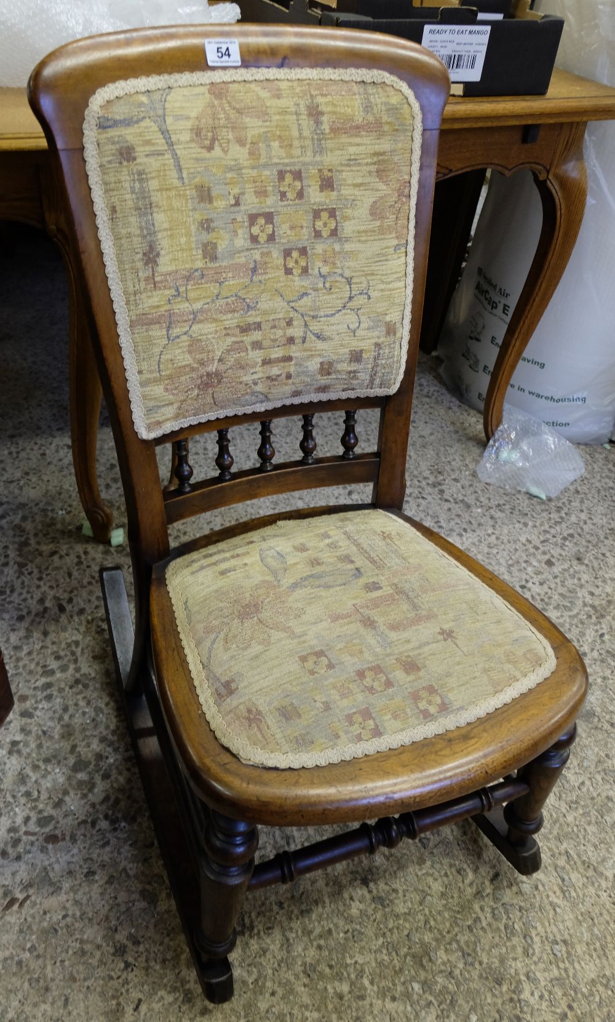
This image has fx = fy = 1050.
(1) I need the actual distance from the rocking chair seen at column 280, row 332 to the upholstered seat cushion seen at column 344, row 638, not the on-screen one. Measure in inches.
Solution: 13.2 inches
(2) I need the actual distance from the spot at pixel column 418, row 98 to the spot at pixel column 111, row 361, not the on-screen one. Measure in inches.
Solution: 16.5 inches
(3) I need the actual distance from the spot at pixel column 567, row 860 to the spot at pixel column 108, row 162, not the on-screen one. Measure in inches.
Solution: 40.2 inches
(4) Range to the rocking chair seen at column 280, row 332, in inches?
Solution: 44.6 inches
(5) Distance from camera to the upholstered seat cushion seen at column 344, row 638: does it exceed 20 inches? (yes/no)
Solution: yes
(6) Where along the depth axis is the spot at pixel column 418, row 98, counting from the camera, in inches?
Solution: 42.7 inches
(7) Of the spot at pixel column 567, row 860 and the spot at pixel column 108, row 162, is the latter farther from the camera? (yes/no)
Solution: no
